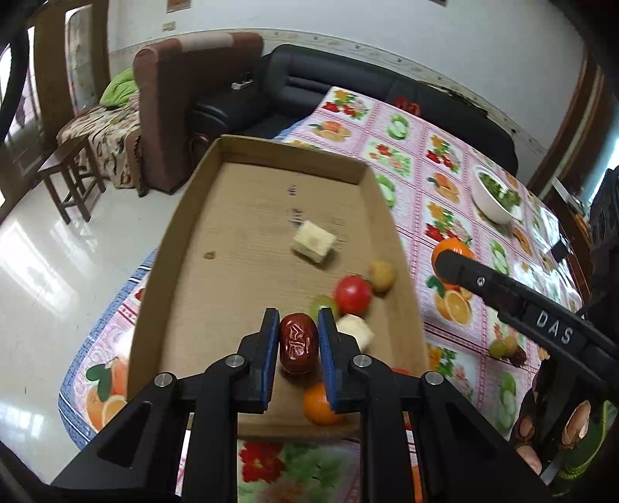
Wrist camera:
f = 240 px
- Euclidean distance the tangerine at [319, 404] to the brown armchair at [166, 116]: 132 cm
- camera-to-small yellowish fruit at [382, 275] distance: 21 cm
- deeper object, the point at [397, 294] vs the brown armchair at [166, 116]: the brown armchair at [166, 116]
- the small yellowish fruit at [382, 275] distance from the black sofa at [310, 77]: 149 cm
